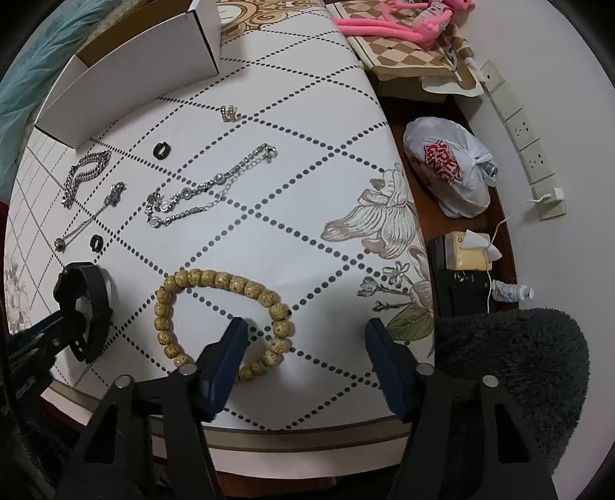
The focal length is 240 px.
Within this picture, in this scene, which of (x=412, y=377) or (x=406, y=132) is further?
(x=406, y=132)

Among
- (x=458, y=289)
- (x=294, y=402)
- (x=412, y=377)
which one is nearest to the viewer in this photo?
(x=412, y=377)

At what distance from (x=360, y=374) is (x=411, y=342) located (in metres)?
0.035

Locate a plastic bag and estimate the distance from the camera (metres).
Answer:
(450,165), 0.413 metres

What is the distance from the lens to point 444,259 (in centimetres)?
53.3

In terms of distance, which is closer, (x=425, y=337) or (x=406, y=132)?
(x=425, y=337)

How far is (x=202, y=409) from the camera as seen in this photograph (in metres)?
0.061

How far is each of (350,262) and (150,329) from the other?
13.1 centimetres

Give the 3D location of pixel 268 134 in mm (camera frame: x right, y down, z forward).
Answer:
(-23, -81, 134)

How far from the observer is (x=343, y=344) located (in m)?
0.124

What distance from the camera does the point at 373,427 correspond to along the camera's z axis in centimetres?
11.9

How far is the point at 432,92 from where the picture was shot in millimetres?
424

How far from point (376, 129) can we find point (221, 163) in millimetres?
103

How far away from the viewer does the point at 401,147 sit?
593mm

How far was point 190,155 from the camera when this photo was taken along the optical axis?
5.27 inches

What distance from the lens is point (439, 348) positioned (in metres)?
0.180

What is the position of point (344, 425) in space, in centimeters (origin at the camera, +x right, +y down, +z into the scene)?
(2.4, 10.1, 12.0)

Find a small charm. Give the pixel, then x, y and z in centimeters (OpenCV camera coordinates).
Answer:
(230, 112), at (-5.1, -10.1, 13.2)

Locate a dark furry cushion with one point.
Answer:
[511,369]

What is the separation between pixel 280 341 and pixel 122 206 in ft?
0.482

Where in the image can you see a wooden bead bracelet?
(223, 319)

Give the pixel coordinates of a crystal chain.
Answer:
(208, 192)
